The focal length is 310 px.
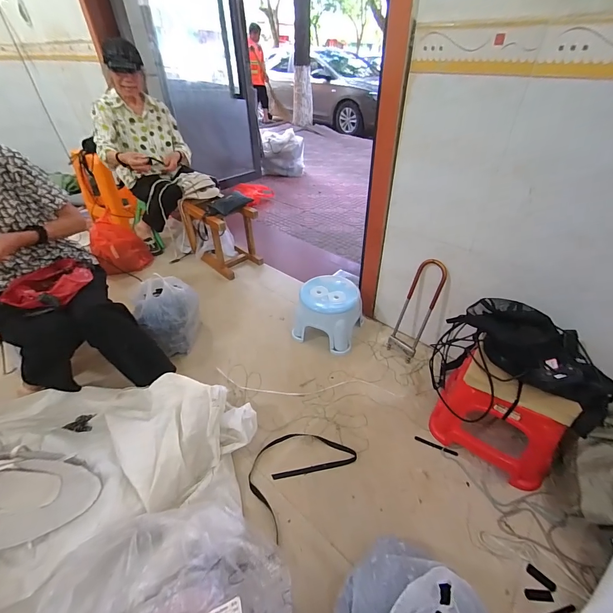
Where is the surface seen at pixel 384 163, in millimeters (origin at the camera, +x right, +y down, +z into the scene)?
(264, -479, 995)

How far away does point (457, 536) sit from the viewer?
80.8 centimetres

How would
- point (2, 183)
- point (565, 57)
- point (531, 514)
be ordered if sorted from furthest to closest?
point (2, 183) > point (531, 514) > point (565, 57)

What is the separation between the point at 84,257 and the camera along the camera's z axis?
1135 millimetres

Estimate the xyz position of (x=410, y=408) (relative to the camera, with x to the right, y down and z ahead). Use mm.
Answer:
(359, 345, 1065)

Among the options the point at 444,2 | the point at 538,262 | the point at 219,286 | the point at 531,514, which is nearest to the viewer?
the point at 444,2

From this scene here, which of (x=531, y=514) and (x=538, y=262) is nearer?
(x=531, y=514)

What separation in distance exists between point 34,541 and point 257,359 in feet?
2.327

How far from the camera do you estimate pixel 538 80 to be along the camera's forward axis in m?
0.642

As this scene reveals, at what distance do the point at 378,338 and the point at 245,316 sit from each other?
2.010 ft

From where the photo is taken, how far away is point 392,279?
122.9 cm

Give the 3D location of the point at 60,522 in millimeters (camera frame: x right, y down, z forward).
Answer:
(-525, 461, 726)

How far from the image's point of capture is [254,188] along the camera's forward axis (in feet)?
9.032

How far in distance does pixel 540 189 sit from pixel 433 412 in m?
0.740

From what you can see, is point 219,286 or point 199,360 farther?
point 219,286

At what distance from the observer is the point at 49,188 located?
100.5 centimetres

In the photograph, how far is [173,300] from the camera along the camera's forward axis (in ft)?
3.781

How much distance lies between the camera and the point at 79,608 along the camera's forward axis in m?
0.576

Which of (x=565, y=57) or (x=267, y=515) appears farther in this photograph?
(x=267, y=515)

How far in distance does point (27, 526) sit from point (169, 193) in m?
1.448

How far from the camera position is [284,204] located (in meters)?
2.636

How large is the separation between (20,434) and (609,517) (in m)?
1.459

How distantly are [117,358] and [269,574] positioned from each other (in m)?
0.723
